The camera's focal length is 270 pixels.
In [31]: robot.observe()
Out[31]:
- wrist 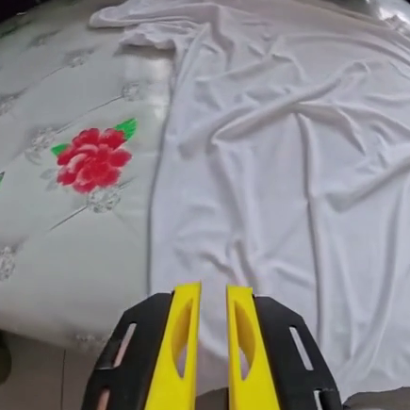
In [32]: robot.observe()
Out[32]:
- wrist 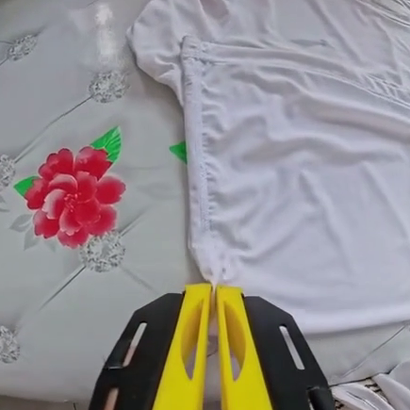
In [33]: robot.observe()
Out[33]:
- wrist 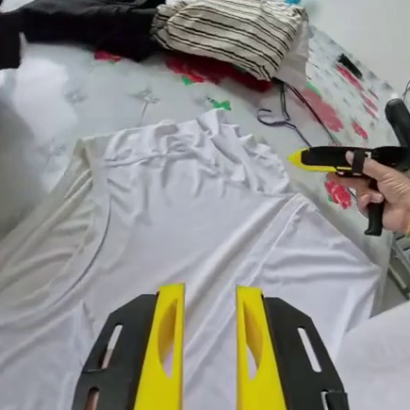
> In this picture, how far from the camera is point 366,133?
32.7 inches.
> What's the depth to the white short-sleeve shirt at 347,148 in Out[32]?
8.8 inches.
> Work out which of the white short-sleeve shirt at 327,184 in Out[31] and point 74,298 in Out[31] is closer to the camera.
Point 74,298 in Out[31].
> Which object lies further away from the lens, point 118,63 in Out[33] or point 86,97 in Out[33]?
Point 118,63 in Out[33].
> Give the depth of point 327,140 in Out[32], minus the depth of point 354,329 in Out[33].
-3.6 inches.
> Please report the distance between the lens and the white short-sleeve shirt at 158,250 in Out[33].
11.4 inches.
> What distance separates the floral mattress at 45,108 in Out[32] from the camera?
8.2 inches.
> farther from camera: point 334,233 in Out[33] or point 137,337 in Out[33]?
Point 334,233 in Out[33].
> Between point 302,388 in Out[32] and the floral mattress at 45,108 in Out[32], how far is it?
10.4 inches.
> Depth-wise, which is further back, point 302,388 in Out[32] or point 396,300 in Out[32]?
Point 396,300 in Out[32].
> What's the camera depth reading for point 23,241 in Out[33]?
9.6 inches.
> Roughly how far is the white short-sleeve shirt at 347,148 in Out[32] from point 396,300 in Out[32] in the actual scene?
5.9 inches.
